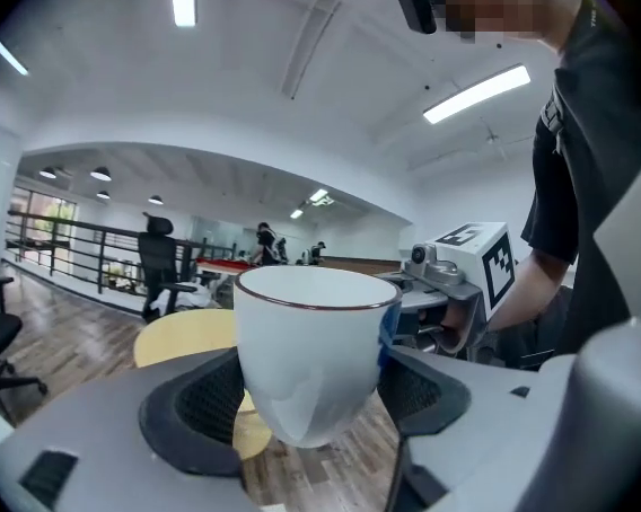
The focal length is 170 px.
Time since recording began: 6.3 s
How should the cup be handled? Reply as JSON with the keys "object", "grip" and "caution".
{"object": "cup", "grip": "hold it gently but securely by its sides, keeping it upright", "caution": "avoid squeezing too hard or dropping it, as it may break"}
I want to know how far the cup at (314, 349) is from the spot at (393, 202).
about 3.35 m
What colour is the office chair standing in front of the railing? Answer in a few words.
Black
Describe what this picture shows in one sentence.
A gripper holds a white cup in a bright indoor room with a wooden-look floor, office chairs and a railing, while someone in dark clothes stands on the right with another gripper device.
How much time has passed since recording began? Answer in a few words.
6.3 s
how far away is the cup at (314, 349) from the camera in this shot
about 0.05 m
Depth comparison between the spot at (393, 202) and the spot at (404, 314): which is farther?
the spot at (393, 202)
